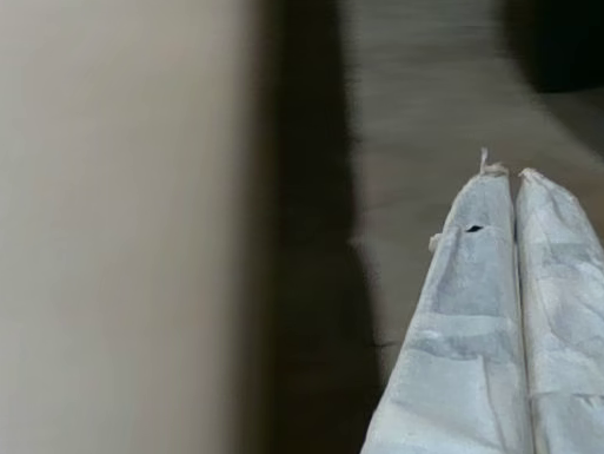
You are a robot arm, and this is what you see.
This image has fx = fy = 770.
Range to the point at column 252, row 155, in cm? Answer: 51.1 centimetres.
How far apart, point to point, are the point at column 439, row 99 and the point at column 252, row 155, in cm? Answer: 76.2 centimetres.
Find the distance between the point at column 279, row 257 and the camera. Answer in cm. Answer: 100.1 centimetres.
